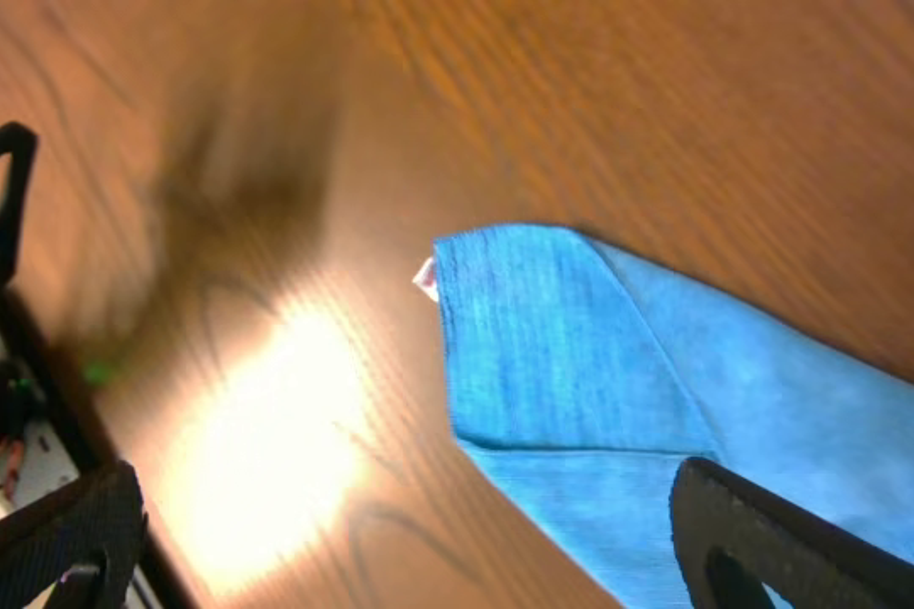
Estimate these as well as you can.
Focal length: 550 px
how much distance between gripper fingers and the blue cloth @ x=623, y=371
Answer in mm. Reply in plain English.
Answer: Right now, the blue cloth @ x=623, y=371 is 275 mm from the gripper tips.
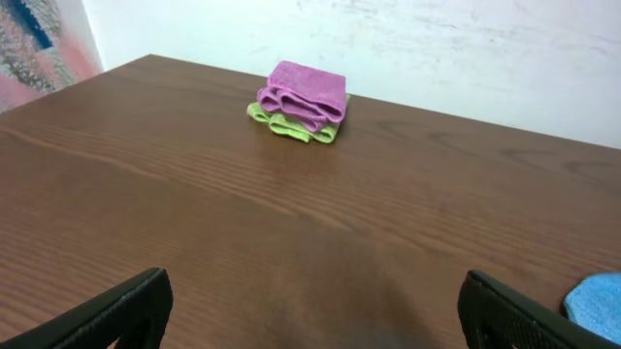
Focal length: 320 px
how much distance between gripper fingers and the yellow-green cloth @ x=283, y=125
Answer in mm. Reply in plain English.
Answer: Right now, the yellow-green cloth @ x=283, y=125 is 363 mm from the gripper tips.
